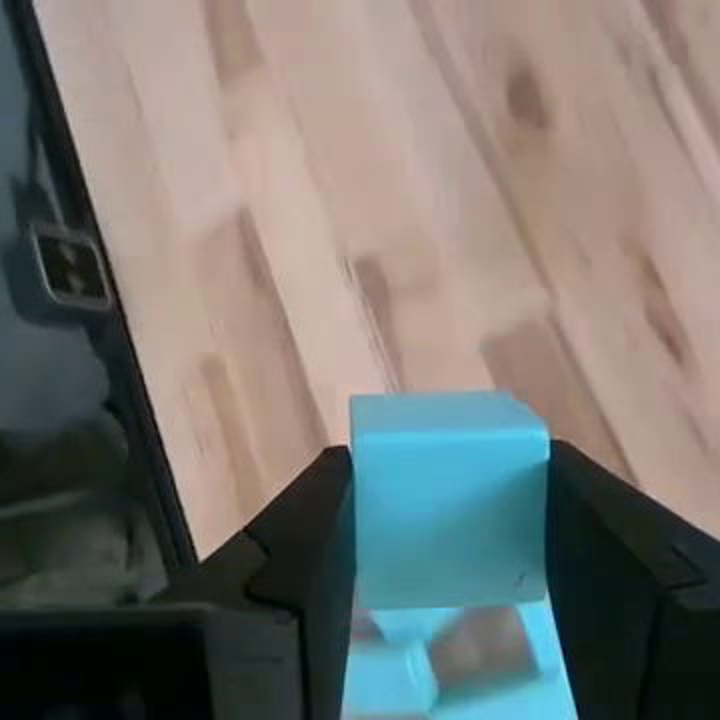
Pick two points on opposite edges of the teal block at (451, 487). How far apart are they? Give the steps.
Real size ~ 3.4 cm
Edges: (448, 395), (456, 605)
Size in the image = sqrt((456 - 448)**2 + (605 - 395)**2) = 210 px
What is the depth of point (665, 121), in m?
0.296
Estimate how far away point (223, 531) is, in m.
0.344
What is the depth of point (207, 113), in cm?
37.2
